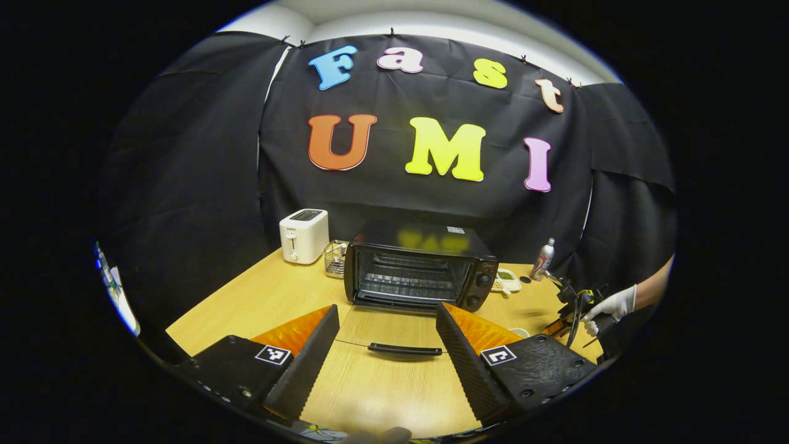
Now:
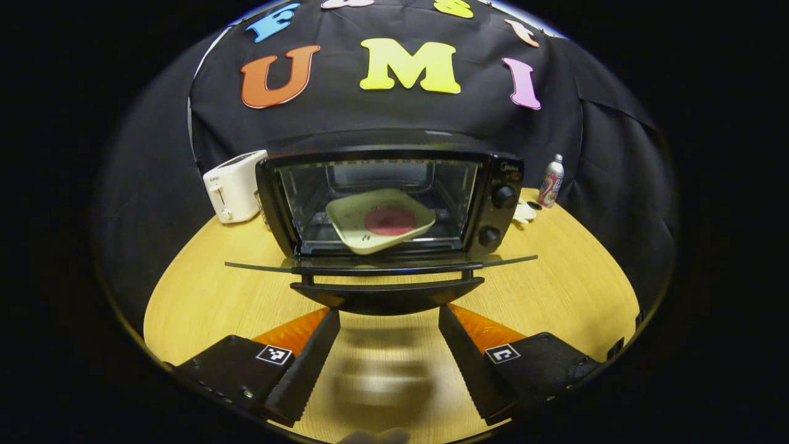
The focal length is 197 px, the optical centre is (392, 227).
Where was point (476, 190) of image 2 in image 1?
[467, 276]
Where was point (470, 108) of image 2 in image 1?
[488, 195]
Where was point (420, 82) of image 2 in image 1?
[452, 170]
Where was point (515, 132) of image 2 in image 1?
[526, 212]
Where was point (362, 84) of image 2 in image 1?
[407, 167]
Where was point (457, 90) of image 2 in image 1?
[481, 178]
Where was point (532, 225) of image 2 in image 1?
[517, 295]
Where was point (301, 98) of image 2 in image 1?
[358, 169]
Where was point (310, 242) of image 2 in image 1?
[363, 291]
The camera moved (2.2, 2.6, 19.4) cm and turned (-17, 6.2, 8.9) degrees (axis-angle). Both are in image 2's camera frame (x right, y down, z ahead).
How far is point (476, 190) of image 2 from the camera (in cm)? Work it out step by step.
Same point in image 1: (467, 276)
Lens distortion: too large to triangulate
Depth ≈ 21.3 cm
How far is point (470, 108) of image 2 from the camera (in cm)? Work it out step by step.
Same point in image 1: (488, 195)
Lens distortion: too large to triangulate
Depth ≈ 51.4 cm
